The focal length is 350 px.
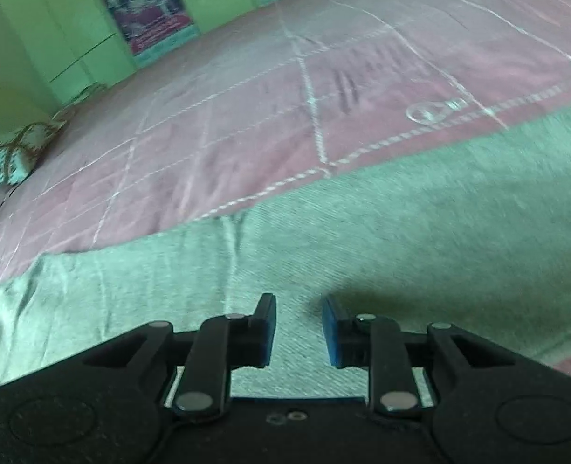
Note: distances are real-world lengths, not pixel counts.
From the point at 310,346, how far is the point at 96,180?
51.3 centimetres

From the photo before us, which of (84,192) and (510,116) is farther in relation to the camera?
(84,192)

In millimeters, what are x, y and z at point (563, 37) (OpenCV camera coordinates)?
(343, -240, 276)

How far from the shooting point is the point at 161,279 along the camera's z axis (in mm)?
268

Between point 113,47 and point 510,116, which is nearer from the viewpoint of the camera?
point 510,116

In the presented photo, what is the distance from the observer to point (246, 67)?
58.2 centimetres

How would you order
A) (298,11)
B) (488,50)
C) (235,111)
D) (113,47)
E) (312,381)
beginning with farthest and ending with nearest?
(113,47), (298,11), (235,111), (488,50), (312,381)

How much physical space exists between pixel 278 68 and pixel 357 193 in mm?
364

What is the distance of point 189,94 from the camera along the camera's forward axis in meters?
0.61

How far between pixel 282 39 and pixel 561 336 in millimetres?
685

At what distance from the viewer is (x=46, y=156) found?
913mm

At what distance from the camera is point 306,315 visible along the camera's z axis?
190 millimetres

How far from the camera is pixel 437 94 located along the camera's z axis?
0.980ft

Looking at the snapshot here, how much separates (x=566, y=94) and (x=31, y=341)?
599mm

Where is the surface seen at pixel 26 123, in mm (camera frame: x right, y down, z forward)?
(-1398, -567, 1421)

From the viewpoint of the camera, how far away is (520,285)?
145 millimetres

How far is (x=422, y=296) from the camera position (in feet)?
0.55

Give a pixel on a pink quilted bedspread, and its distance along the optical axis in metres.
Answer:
(353, 66), 0.411 metres
